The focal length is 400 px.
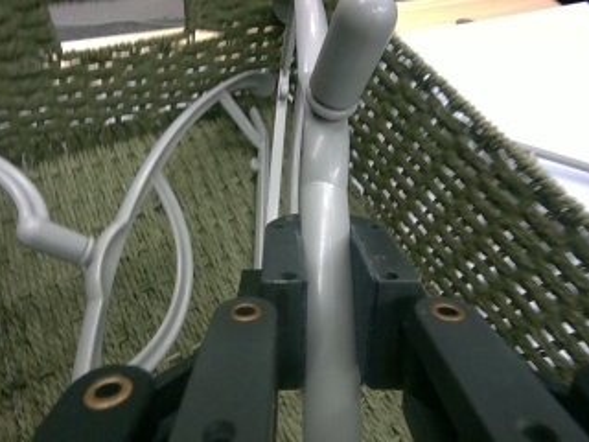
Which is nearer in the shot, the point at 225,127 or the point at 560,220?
the point at 560,220

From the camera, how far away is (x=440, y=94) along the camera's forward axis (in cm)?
22.0

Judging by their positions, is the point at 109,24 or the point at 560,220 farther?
the point at 109,24

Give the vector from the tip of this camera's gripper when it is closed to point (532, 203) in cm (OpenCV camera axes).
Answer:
(10.8, -1.6, 8.1)

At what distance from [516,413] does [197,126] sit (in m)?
0.306

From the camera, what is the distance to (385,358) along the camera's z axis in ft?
0.262

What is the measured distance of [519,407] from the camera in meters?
0.050

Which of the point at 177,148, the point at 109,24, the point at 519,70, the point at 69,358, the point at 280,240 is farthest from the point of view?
the point at 109,24

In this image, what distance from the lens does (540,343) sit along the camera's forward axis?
0.216m

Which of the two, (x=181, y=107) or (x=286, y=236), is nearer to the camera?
(x=286, y=236)

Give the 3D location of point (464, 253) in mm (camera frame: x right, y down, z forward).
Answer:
(102, 19, 240)

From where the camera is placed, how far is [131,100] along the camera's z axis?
0.292 metres

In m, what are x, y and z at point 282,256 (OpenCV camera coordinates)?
(-0.003, 0.008, 0.086)

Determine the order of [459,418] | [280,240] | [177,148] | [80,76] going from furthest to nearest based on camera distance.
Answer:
[177,148] → [80,76] → [280,240] → [459,418]

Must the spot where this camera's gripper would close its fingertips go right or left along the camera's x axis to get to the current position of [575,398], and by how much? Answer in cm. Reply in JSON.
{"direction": "right", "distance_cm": 3.2}

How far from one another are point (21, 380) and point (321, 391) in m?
0.189

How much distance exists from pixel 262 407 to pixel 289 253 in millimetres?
41

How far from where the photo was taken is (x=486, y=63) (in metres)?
0.483

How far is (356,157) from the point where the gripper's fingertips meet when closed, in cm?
19.8

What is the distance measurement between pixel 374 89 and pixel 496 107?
0.242m

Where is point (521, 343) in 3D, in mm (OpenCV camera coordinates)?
(129, 69, 226)

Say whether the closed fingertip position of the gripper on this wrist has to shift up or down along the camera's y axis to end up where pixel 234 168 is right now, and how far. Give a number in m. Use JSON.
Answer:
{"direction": "up", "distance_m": 0.047}

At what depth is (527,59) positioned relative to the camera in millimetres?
508

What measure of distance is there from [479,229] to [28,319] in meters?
0.254

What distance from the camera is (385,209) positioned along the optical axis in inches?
11.50

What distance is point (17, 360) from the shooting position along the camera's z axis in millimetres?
202

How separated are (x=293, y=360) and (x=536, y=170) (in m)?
0.168
